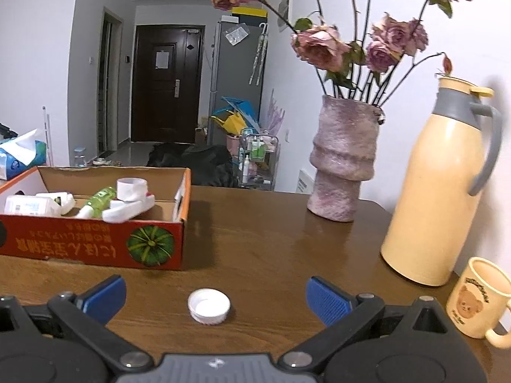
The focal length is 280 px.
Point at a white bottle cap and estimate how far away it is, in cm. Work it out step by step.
Location: (209, 305)
Endpoints: (187, 306), (230, 306)
Size in pixels = 230 - 187 = 43 px
Actual size: about 4.4 cm
Depth = focal length * actual size / size in pixels = 280 * 4.4 / 43 = 28.7 cm
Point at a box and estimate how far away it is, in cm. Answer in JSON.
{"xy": [82, 242], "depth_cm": 31.7}
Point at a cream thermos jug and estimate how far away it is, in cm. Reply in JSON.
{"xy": [435, 182], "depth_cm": 29.7}
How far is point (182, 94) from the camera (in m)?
4.407
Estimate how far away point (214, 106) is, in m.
2.896
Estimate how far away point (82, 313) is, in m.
0.073
